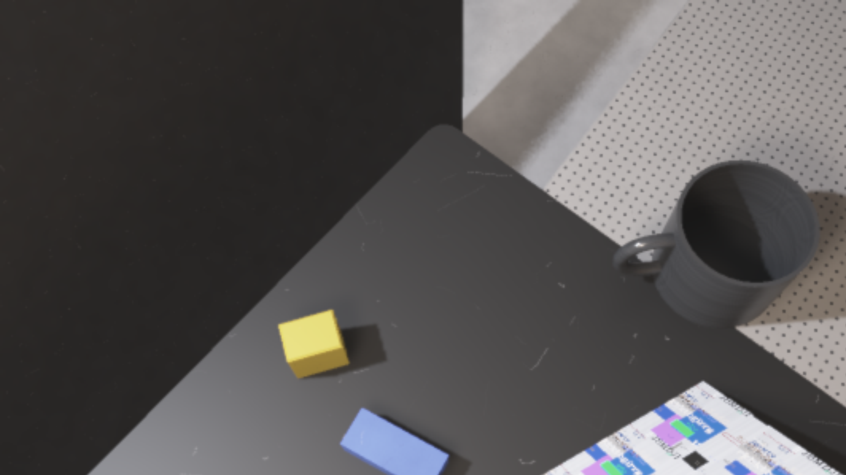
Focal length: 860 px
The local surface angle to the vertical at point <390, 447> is 90°.
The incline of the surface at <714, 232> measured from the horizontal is 0°.
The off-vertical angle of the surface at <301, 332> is 90°.
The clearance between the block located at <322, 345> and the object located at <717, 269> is 19.2 cm.
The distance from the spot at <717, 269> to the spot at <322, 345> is 29.0 cm.
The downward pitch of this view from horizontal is 65°.
